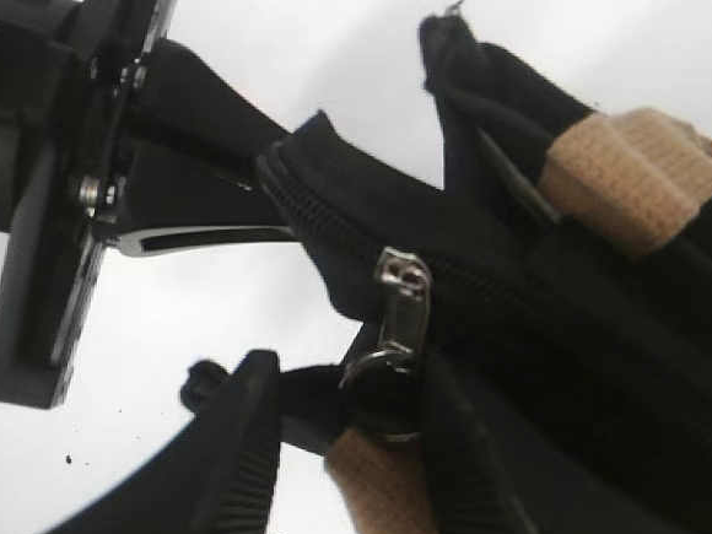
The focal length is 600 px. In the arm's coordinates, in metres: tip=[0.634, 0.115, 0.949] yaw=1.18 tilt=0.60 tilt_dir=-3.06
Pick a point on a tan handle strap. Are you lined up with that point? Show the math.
Tan handle strap: at (382, 505)
Where the gripper would land if lowered vertically: (354, 399)
Gap right in the picture ~ 0.007 m
Gap up in the picture ~ -0.018 m
Picture right, in the arm's axes = (cos(yaw), sin(yaw)) = (cos(1.18), sin(1.18)) = (0.381, 0.925)
Picture up, in the arm's axes = (-sin(yaw), cos(yaw)) = (-0.925, 0.381)
Move = gap right * picture right + gap up * picture up = 0.007 * (0.381, 0.925) + (-0.018) * (-0.925, 0.381) = (0.019, 0.000) m
New position = tip + move = (0.634, 0.115) + (0.019, 0.000) = (0.653, 0.115) m
Length of the move = sqrt(0.019**2 + 0.000**2) = 0.019 m
Lined up (within 0.02 m)? 0.019 < 0.02, so yes
